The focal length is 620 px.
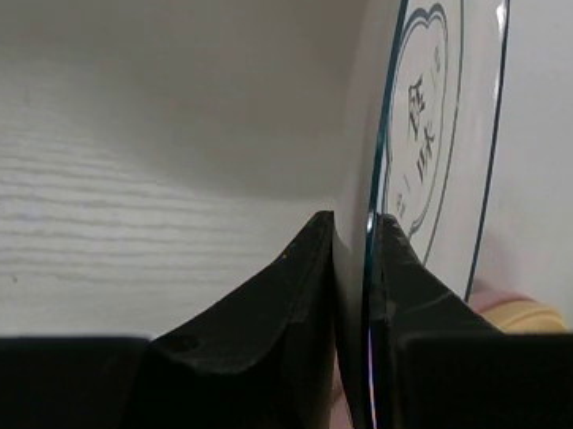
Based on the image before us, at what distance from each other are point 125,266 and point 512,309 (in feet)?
0.640

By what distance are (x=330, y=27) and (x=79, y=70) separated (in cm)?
7.8

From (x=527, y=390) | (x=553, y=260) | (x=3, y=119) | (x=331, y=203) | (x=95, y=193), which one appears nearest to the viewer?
(x=527, y=390)

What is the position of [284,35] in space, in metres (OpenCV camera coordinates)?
(-0.001, -0.054, 0.186)

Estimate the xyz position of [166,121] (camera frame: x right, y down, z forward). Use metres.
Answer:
(-0.033, -0.027, 0.179)

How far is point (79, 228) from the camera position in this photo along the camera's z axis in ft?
0.593

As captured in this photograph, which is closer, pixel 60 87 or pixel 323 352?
pixel 323 352

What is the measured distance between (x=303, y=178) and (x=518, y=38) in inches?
4.83

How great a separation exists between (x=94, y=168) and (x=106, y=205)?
0.013 metres

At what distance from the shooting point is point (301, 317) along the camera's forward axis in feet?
0.281

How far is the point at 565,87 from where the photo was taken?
306mm

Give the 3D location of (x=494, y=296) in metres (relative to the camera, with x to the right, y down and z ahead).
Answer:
(0.109, 0.043, 0.318)

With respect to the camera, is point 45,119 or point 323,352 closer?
point 323,352

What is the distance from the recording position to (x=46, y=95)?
15.7cm

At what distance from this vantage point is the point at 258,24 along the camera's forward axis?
0.590 ft

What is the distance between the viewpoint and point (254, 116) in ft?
0.641

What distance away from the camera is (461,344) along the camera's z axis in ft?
0.110

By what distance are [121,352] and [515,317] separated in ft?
0.970

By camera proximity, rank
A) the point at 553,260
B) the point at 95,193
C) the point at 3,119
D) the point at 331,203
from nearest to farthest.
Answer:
1. the point at 3,119
2. the point at 95,193
3. the point at 331,203
4. the point at 553,260

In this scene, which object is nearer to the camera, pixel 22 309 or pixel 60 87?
pixel 60 87

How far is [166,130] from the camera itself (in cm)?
18.1

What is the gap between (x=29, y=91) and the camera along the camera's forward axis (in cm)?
15.4

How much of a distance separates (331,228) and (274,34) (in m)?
0.081
